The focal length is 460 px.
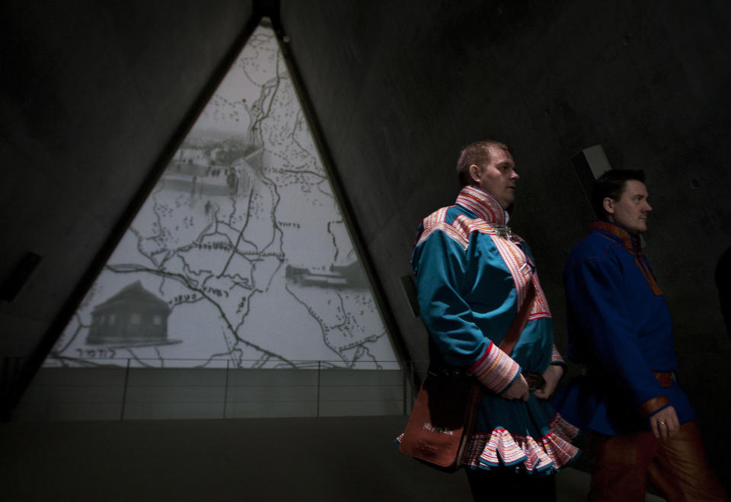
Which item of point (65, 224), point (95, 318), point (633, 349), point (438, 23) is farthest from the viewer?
point (95, 318)

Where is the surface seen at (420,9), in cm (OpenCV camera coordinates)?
(29, -126, 238)

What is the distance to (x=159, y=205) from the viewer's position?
179 inches

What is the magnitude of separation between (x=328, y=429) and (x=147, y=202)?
9.21 feet

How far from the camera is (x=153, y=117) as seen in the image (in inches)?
157

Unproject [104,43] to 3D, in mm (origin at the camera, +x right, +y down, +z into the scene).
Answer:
(-1516, -1204, 2652)

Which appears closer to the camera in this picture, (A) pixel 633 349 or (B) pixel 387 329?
(A) pixel 633 349

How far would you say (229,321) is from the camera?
14.6ft

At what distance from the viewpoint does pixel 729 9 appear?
1.16 m

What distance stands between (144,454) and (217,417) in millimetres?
1785

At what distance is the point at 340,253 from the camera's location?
16.2 feet

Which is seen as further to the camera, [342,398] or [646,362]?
[342,398]

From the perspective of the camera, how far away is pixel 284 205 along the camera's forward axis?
493 cm

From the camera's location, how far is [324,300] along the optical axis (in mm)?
4746

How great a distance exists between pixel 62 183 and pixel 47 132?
0.59 metres

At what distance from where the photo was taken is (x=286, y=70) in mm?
5348

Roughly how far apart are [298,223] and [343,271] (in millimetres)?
708

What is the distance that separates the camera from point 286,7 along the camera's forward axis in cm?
492

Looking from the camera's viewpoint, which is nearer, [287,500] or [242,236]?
[287,500]

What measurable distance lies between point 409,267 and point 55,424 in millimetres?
3219

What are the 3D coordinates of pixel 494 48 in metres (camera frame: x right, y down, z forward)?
(0.56, -0.88, 1.98)

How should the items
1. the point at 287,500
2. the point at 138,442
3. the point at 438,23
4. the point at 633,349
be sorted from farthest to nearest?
1. the point at 138,442
2. the point at 438,23
3. the point at 287,500
4. the point at 633,349

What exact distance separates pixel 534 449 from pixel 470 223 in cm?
46
